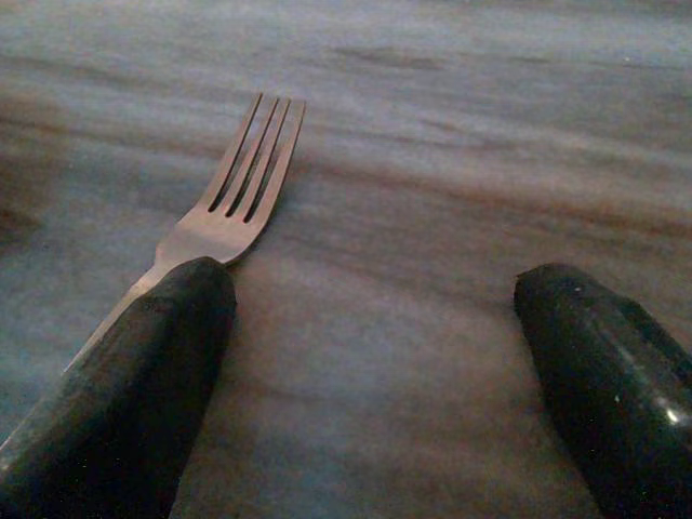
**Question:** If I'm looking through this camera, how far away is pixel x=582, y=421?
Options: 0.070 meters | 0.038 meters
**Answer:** 0.070 meters

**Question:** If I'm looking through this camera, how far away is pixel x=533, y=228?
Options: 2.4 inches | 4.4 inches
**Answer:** 4.4 inches

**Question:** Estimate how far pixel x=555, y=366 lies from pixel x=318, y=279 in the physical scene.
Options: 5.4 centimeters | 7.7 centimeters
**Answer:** 5.4 centimeters

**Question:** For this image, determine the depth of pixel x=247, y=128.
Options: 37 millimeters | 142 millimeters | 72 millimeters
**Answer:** 142 millimeters

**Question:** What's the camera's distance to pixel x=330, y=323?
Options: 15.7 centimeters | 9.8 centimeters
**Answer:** 9.8 centimeters

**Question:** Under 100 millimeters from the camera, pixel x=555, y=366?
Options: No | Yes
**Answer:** Yes

